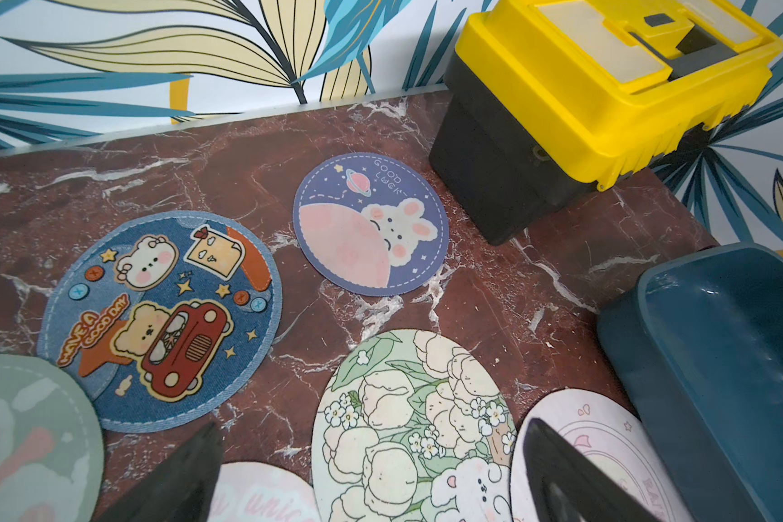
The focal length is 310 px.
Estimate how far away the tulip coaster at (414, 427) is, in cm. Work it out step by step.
Real size ≈ 17.7 cm
Edges: (313, 430), (514, 430)
Size in the image = 514 - 313 = 201 px
Distance from the camera = focal length * real size / size in the image = 310 * 17.7 / 201 = 27.3 cm
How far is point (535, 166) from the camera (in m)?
0.255
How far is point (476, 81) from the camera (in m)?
0.279
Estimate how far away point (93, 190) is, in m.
0.298
